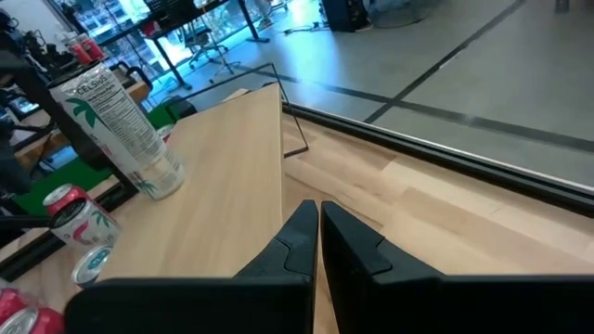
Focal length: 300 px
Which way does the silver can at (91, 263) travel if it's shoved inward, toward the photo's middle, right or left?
Right.

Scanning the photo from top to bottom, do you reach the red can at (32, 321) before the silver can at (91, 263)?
No.

